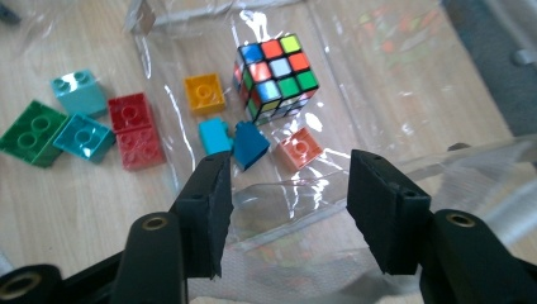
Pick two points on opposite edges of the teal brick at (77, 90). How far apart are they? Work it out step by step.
Physical size ≈ 3.5 cm
Edge pixels: (72, 73), (86, 115)
Size in pixels = √((86 - 72)² + (115 - 73)²) = 44 px
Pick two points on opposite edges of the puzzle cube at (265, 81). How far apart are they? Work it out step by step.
Physical size ≈ 6.8 cm
Edge pixels: (240, 92), (309, 63)
Size in pixels = √((309 - 240)² + (92 - 63)²) = 75 px
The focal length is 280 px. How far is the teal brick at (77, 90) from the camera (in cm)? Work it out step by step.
Depth = focal length × physical size / size in pixels = 280 × 3.5 / 44 = 22.3 cm
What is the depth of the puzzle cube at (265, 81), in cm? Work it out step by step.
Depth = focal length × physical size / size in pixels = 280 × 6.8 / 75 = 25.4 cm
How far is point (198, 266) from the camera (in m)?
0.075
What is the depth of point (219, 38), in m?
0.293
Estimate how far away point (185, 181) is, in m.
0.254
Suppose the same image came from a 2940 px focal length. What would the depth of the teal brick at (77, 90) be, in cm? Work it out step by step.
Depth = focal length × physical size / size in pixels = 2940 × 3.5 / 44 = 233.9 cm
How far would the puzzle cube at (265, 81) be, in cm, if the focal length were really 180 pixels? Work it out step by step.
Depth = focal length × physical size / size in pixels = 180 × 6.8 / 75 = 16.3 cm
